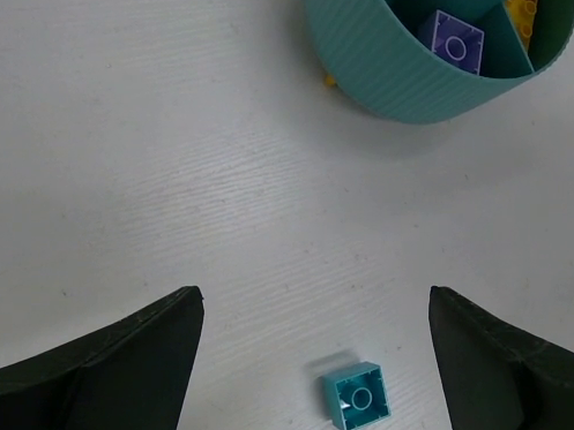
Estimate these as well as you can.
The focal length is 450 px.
In a mirror-image copy of this picture, where would the small teal lego @ (x=353, y=390) be relative to the purple lego @ (x=454, y=39): left or right?
Right
Turn the photo upside down with a half-turn. Is the purple lego @ (x=454, y=39) then to the right or left of the small teal lego @ (x=353, y=390)?
Left
Measuring in pixels up from the bottom edge of the photo, is the small teal lego @ (x=353, y=390) at a greater height than the purple lego @ (x=454, y=39)?
No
